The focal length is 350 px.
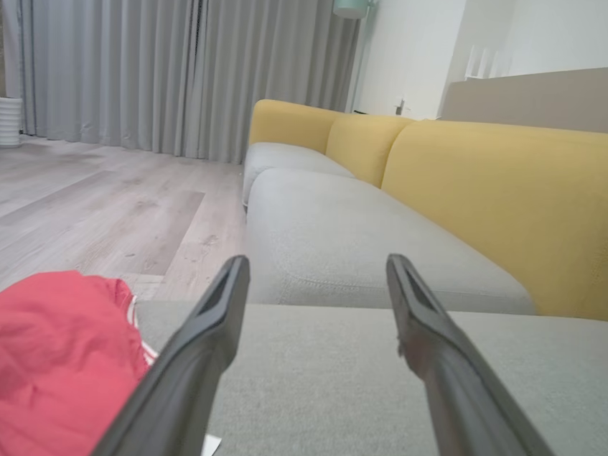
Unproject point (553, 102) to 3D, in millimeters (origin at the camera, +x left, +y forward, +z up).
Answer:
(-841, 1151, 426)

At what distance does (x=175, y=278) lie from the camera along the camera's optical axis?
119.2cm

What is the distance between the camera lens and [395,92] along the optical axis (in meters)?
2.41

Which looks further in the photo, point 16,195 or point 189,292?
point 16,195

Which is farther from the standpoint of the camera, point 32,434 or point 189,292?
point 189,292

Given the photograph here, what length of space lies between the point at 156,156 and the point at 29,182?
53.37 inches

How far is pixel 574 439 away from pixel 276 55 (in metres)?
3.62

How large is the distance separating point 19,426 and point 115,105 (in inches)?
145.13

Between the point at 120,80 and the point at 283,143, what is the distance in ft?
5.80

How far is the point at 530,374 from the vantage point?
0.34 m

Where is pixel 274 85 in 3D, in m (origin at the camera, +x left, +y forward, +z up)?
(0.282, 3.446, 1.374)

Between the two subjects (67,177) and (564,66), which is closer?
(564,66)

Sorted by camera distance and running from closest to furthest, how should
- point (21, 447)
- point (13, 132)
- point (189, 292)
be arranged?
1. point (21, 447)
2. point (189, 292)
3. point (13, 132)

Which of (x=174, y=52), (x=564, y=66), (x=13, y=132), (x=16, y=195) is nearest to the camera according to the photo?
(x=564, y=66)

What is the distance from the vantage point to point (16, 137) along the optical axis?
8.568 feet

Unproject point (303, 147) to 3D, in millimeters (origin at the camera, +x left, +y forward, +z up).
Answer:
(3, 2660, 601)

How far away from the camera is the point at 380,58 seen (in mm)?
2743

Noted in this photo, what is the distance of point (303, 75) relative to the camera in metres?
3.46

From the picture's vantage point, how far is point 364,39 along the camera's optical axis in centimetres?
325.7

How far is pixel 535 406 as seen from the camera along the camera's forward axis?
29.3 centimetres

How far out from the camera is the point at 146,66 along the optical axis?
3213 mm

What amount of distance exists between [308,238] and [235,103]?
3.05m

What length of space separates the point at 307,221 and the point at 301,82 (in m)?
3.00
